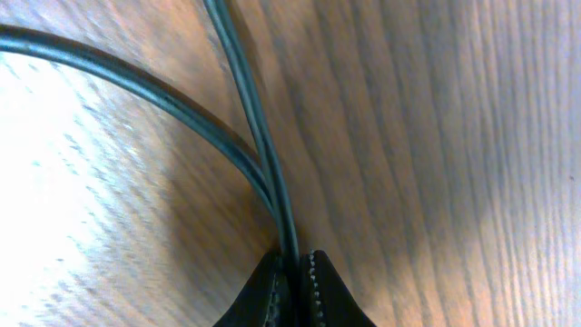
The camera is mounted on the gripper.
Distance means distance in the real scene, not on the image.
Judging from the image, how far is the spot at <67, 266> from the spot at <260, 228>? 2.0 inches
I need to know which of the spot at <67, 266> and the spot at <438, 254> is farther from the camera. the spot at <438, 254>
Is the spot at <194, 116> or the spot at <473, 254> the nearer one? the spot at <194, 116>
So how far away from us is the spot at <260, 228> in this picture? 3.6 inches
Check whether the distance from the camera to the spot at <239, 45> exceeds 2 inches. yes
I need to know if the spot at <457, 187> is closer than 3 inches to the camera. no
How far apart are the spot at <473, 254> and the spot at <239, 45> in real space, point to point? 5.2 inches
